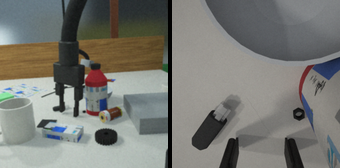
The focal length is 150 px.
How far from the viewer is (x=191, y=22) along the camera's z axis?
13.0 centimetres

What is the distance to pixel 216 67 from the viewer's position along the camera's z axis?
0.452 ft

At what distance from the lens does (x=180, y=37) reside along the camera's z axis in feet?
0.443

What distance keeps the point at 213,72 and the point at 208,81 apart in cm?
1.1

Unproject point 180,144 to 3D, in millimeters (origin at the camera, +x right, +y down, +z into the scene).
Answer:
(-81, 66, 166)

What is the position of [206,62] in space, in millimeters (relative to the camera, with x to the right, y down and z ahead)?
(-45, -19, 138)

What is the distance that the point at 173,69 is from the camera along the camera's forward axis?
5.65 inches

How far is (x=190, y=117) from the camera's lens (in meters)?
0.155

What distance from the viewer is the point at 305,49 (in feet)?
0.332

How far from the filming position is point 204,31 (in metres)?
0.131

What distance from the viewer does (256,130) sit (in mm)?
149

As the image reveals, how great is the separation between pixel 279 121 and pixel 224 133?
2.28 inches

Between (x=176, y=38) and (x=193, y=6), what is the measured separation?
31 mm

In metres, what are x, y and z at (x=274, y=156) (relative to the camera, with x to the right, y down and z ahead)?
(0.019, 0.075, 0.155)

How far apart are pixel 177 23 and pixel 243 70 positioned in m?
0.070

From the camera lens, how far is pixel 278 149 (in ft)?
0.499

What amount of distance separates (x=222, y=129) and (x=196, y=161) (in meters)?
0.054

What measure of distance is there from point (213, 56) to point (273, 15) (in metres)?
0.062
